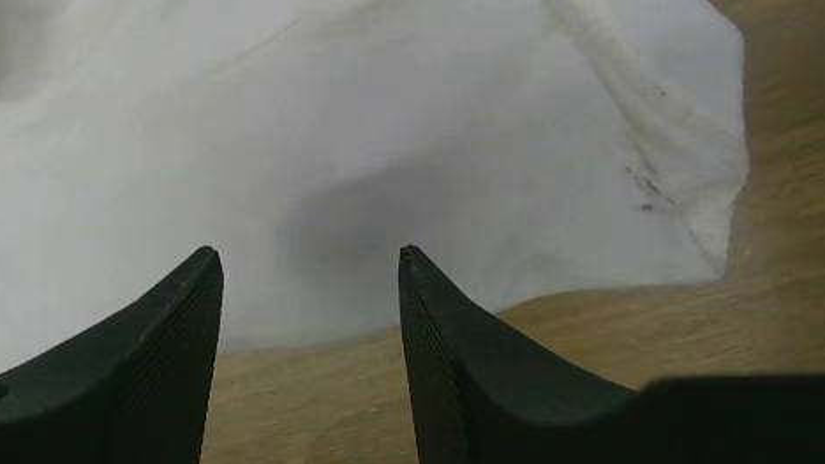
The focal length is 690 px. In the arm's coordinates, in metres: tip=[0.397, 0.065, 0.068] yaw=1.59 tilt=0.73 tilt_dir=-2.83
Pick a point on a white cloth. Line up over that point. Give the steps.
White cloth: pixel (304, 9)
Spot straight below the gripper: (350, 217)
Offset right in the image ≈ -0.012 m
Offset up in the image ≈ 0.056 m
Image right, in the arm's axes = (cos(yaw), sin(yaw)) = (cos(1.59), sin(1.59)) = (-0.019, 1.000)
Image up, in the arm's axes = (-sin(yaw), cos(yaw)) = (-1.000, -0.019)
Move = offset right × image right + offset up × image up = -0.012 × (-0.019, 1.000) + 0.056 × (-1.000, -0.019) = (-0.056, -0.013) m
Goal = tip + move = (0.397, 0.065) + (-0.056, -0.013) = (0.341, 0.052) m
Distance to move = √((-0.056)² + (-0.013)²) = 0.057 m
Lined up before moving (within 0.02 m)? 0.057 ≥ 0.02, so no
